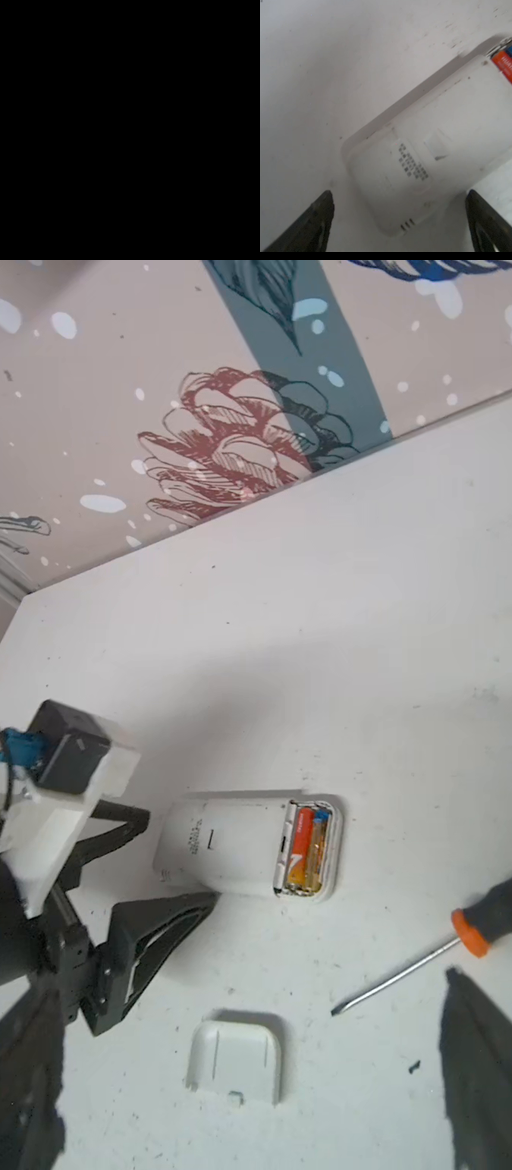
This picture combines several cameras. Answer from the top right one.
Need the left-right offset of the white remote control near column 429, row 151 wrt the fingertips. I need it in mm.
Right 19 millimetres
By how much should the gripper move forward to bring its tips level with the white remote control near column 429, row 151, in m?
0.009 metres
